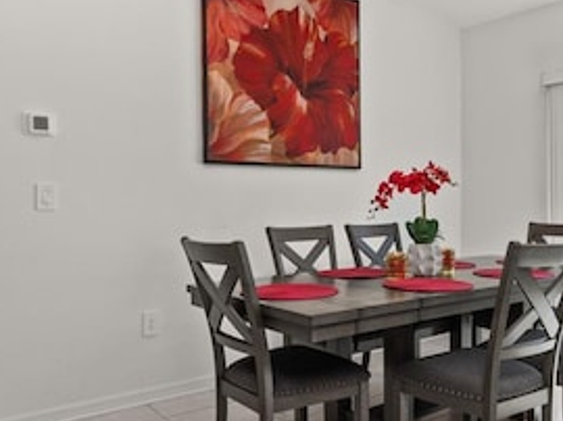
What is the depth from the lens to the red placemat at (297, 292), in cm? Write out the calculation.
Edge pixels: (256, 291), (337, 291)
Physical size parallel to the image plane ≈ 32.1 cm
Apparent size = 337 − 256 = 81 px
Focal length ≈ 580 px
Depth = focal length × physical size / apparent size = 580 × 32.1 / 81 = 229.9 cm
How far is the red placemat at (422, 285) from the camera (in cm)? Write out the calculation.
Edge pixels: (383, 284), (472, 286)
Physical size parallel to the image plane ≈ 37.3 cm
Apparent size = √((472 − 383)² + (286 − 284)²) = 89 px
Depth = focal length × physical size / apparent size = 580 × 37.3 / 89 = 243.1 cm
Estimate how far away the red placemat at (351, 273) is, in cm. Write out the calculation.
Edge pixels: (318, 273), (384, 273)
Physical size parallel to the image plane ≈ 32.2 cm
Apparent size = 384 − 318 = 66 px
Depth = focal length × physical size / apparent size = 580 × 32.2 / 66 = 283.0 cm
